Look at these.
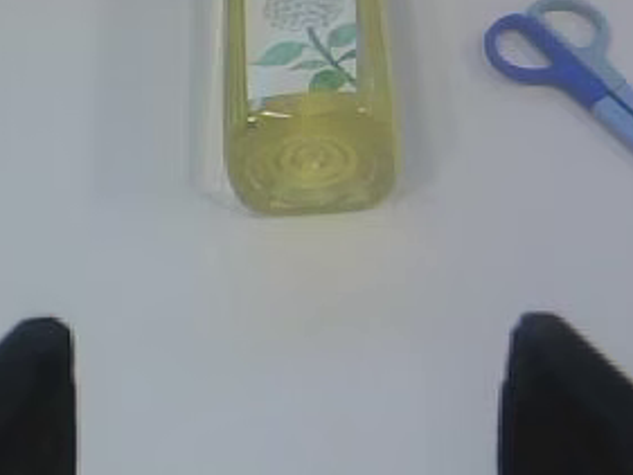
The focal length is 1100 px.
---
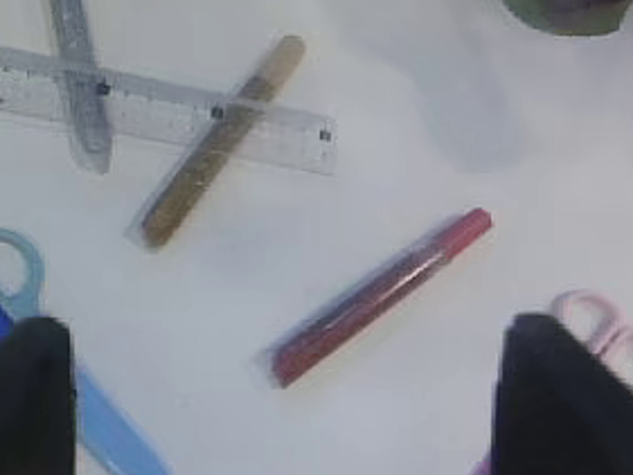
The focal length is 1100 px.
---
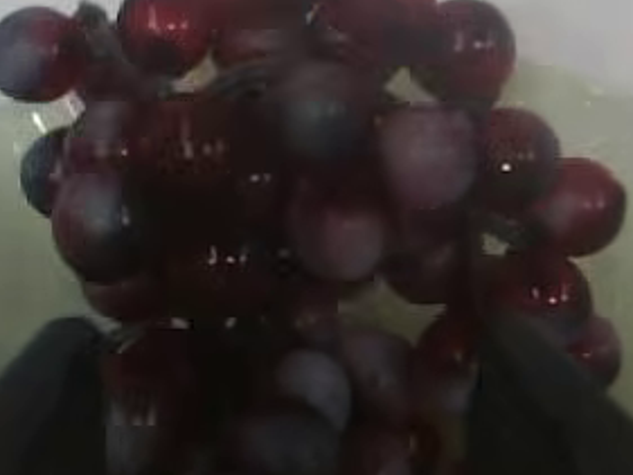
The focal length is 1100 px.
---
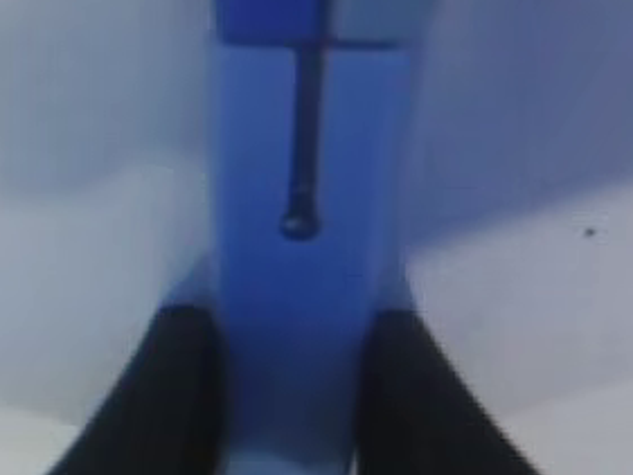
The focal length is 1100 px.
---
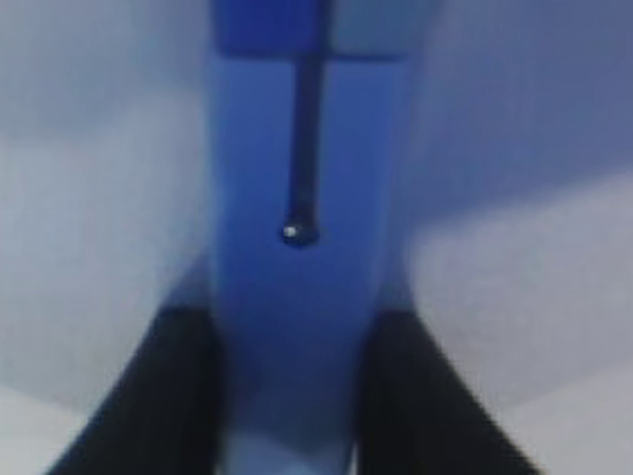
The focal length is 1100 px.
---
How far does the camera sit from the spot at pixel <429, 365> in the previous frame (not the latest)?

4.2 in

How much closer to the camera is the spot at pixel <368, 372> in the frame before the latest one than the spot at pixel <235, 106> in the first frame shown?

10.6 in

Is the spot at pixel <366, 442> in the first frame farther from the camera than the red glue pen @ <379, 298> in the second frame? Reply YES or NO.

NO

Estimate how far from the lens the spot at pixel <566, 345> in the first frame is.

4.4 in

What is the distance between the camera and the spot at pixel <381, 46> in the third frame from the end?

7.4 in

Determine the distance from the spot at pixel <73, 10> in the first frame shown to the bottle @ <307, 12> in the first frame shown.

5.4 in

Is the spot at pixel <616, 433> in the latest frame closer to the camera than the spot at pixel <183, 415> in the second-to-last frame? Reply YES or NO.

NO

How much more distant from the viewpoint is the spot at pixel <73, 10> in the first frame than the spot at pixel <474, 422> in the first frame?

3.9 in

